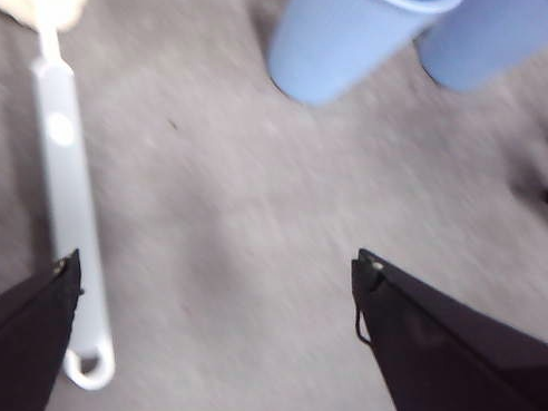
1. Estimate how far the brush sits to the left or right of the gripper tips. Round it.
7 centimetres to the left.
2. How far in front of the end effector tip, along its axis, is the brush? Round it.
11 centimetres.
